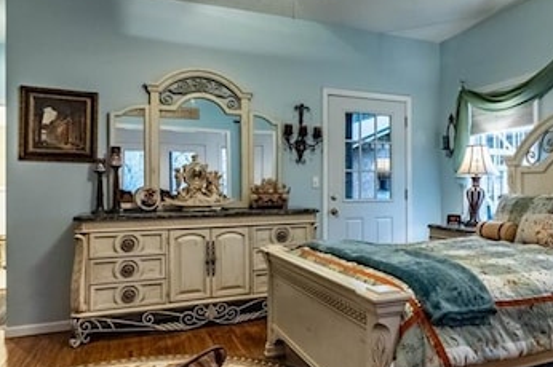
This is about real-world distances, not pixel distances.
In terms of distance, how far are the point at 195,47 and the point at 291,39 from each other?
0.94m

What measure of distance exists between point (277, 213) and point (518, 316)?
2583 mm

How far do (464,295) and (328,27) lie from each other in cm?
378

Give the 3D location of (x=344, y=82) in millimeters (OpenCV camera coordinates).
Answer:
(738, -1078, 5081)

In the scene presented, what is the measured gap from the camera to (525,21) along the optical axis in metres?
4.13

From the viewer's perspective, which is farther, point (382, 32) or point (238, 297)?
point (382, 32)

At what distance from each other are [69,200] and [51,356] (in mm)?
1294

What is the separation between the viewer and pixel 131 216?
157 inches

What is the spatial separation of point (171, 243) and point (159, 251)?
0.11m

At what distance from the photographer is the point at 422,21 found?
4748mm

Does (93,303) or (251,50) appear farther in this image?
(251,50)

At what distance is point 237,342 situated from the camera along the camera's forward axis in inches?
146

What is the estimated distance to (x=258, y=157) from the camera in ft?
15.7

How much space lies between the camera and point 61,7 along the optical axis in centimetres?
437

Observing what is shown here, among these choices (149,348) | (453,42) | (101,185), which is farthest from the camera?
(453,42)

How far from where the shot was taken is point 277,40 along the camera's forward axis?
16.1 ft

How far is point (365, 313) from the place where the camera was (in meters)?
1.96

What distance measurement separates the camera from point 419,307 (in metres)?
1.88

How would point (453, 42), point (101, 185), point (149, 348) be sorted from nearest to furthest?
point (149, 348) < point (101, 185) < point (453, 42)

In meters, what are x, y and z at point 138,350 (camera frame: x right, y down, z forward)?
(-0.96, 1.21, 3.71)

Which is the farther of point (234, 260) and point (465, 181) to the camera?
point (465, 181)

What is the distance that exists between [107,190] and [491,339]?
3.46 metres

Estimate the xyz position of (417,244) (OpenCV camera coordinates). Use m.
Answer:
(0.97, 0.42, 3.18)
